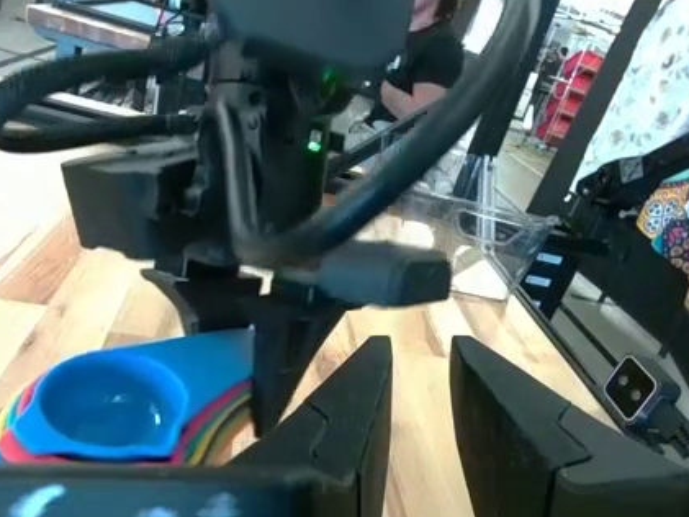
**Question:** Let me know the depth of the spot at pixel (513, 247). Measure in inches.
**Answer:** 22.3 in

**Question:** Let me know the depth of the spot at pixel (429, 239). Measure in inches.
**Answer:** 22.5 in

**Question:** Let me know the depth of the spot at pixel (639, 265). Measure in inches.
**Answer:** 113.5 in

